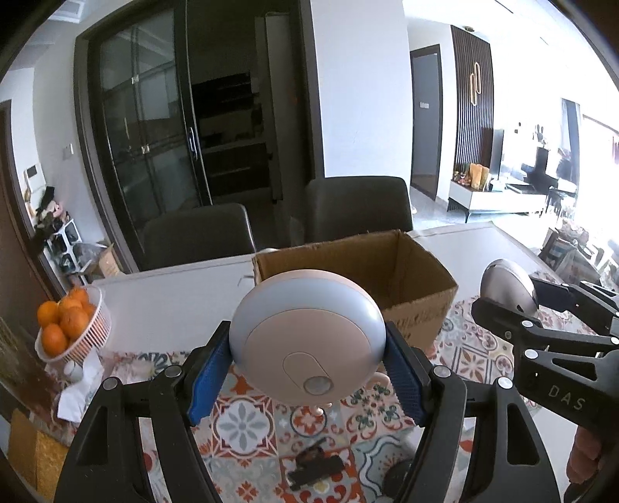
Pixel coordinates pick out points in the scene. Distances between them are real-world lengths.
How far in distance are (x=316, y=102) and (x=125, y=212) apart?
1455 mm

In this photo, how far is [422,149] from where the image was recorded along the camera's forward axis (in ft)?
9.971

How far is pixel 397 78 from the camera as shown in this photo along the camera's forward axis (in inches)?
40.33

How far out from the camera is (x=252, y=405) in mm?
290

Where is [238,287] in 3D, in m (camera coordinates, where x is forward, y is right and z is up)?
(0.510, -0.150, -0.053)

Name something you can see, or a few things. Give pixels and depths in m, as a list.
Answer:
- open cardboard box [421,271]: 0.312 m
- black clip [317,466]: 0.197 m

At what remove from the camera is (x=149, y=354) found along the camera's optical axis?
1.177 ft

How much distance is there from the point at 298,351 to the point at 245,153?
10.652 ft

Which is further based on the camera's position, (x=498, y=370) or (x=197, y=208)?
(x=197, y=208)

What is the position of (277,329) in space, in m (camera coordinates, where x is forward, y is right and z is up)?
(0.082, -0.010, -0.024)

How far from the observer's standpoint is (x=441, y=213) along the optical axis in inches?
95.46

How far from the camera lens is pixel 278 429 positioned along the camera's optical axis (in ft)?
0.852

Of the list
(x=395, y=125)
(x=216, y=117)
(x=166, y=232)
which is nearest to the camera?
(x=166, y=232)

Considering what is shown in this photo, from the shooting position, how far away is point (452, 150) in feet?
6.895

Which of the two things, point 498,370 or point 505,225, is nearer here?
point 498,370

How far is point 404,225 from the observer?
30.95 inches

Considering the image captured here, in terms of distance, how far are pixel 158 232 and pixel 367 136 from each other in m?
1.209

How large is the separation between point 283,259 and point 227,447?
0.918ft
